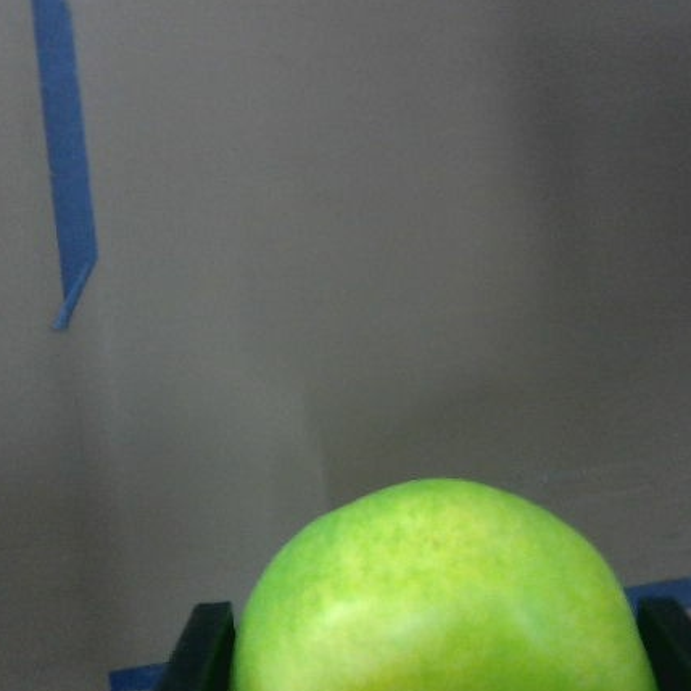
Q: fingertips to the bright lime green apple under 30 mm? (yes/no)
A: Yes
